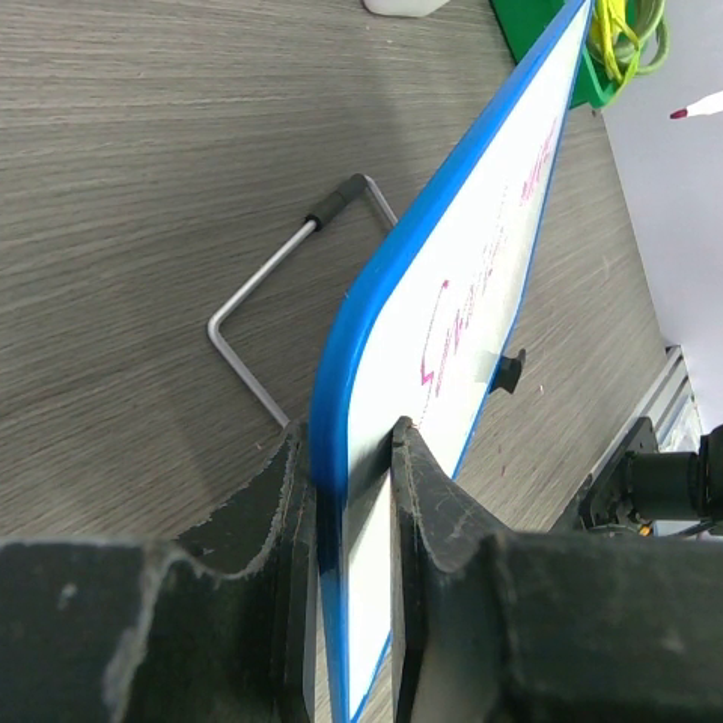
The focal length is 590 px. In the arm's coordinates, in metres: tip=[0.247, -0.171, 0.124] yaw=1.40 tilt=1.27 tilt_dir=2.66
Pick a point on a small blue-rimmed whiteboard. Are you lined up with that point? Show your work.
Small blue-rimmed whiteboard: pixel (425, 323)
Where the gripper would land if lowered straight down: (144, 466)
Offset right in the image ≈ 0.002 m
Offset up in the image ≈ 0.025 m
Image right, in the arm's axes = (cos(yaw), sin(yaw)) = (cos(1.40), sin(1.40)) = (0.170, 0.985)
Image up, in the arm's axes = (-sin(yaw), cos(yaw)) = (-0.985, 0.170)
Move = offset right × image right + offset up × image up = 0.002 × (0.170, 0.985) + 0.025 × (-0.985, 0.170) = (-0.024, 0.006) m
Goal = tip + move = (0.247, -0.171) + (-0.024, 0.006) = (0.223, -0.165) m
Length of the move = √((-0.024)² + 0.006²) = 0.025 m
Lined up (within 0.02 m)? 0.025 ≥ 0.02, so no
